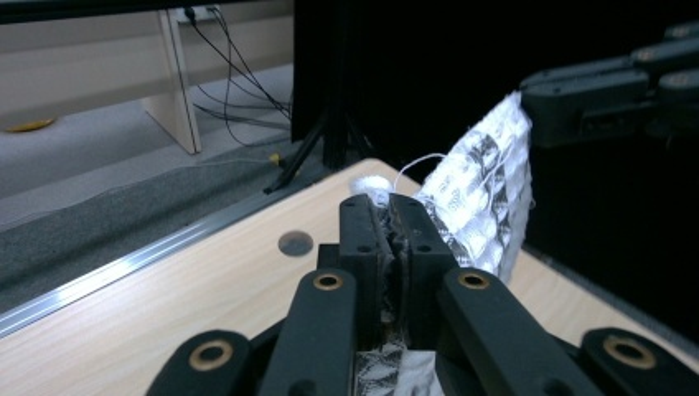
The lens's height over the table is 37 cm.
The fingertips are 29 cm off the table.
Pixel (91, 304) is 0 cm above the table.
